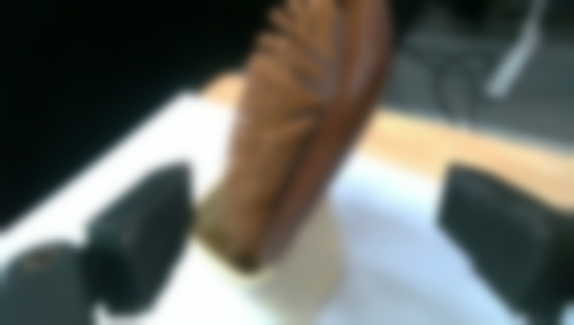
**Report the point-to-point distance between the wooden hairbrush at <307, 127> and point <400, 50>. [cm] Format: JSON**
{"value_cm": 166.7}

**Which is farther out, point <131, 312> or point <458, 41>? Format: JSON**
{"value": "point <458, 41>"}

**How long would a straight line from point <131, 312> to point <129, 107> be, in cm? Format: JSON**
{"value_cm": 122.2}

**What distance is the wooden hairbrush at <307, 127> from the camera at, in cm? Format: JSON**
{"value_cm": 9.8}

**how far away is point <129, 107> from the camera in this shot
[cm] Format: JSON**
{"value_cm": 112.1}

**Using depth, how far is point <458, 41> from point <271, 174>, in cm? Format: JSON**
{"value_cm": 172.4}

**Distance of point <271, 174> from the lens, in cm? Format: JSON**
{"value_cm": 10.6}

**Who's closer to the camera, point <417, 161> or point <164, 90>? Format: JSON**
{"value": "point <417, 161>"}

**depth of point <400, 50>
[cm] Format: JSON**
{"value_cm": 154.6}

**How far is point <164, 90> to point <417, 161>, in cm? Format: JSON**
{"value_cm": 113.5}

